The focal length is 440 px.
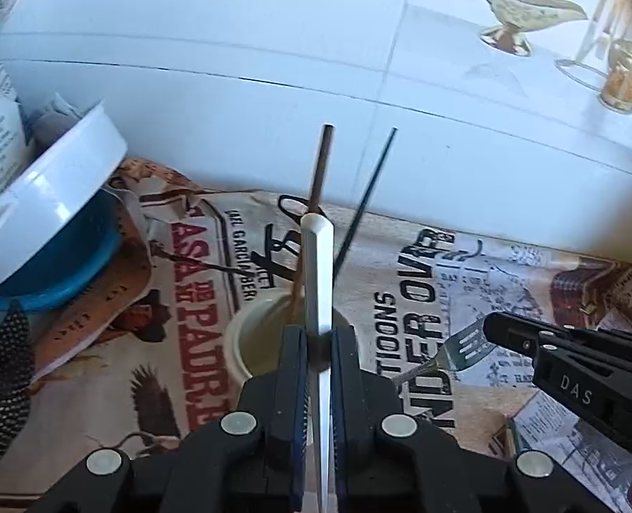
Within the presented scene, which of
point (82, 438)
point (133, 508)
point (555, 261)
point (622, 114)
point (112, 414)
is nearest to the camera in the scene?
point (133, 508)

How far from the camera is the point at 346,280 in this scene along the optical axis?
44.9cm

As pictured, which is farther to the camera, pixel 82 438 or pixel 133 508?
pixel 82 438

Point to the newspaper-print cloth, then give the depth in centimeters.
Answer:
[392,284], 45.8 centimeters

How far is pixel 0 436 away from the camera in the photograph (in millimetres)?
227

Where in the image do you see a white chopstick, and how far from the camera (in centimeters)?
(318, 311), 11.6 centimeters

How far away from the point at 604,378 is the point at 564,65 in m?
0.321

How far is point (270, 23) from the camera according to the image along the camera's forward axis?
327 mm

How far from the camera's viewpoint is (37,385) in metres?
0.295

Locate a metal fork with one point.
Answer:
(451, 351)

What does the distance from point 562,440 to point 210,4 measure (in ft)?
1.662

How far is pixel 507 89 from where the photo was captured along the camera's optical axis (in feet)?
1.165

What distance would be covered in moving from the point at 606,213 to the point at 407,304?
278mm

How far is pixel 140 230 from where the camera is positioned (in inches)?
13.69

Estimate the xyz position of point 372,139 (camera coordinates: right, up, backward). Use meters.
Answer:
(0.054, 0.111, -0.402)

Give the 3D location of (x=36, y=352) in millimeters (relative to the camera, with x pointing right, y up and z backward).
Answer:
(-222, -80, -291)

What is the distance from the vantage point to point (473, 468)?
0.071 m

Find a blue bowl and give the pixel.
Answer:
(63, 274)

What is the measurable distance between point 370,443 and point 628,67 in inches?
17.45

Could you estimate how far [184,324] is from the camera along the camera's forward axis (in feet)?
1.229

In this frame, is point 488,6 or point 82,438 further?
point 488,6

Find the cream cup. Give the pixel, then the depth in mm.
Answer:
(260, 333), 294 mm
